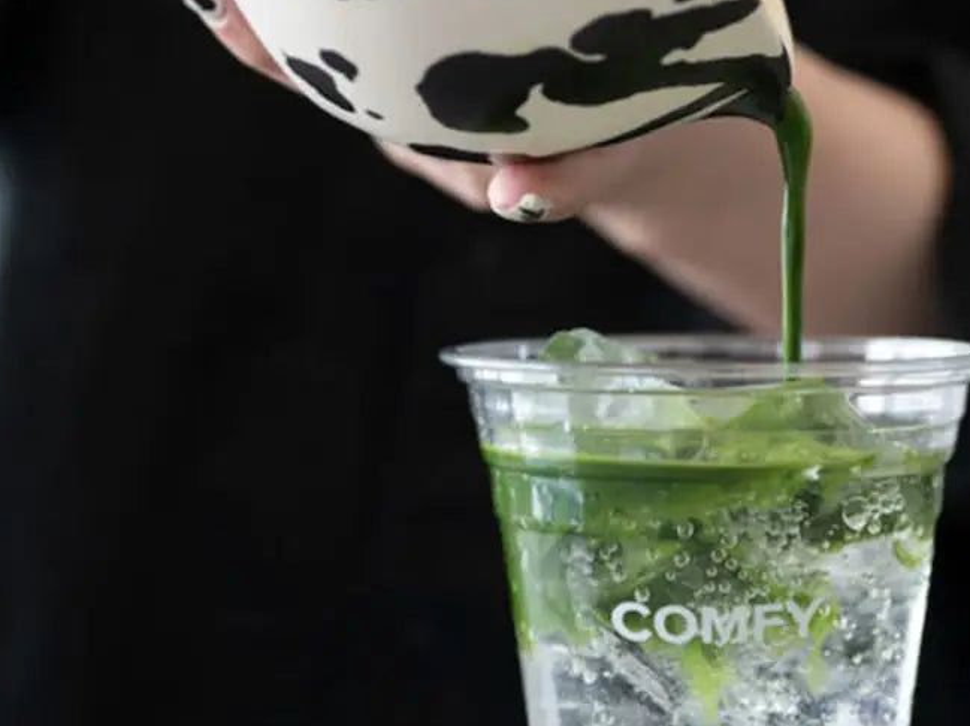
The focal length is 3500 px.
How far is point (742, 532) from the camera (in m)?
0.57
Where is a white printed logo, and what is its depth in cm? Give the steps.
Pixel: (713, 622)
Edges: (613, 625), (813, 619)
Size in pixels = √((813 − 613)² + (625 − 619)²) = 200 px
Physical size ≈ 3.3 cm
Distance = focal length × physical size / size in pixels = 3500 × 3.3 / 200 = 57.8 cm
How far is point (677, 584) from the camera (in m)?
0.57
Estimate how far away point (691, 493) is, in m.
0.57
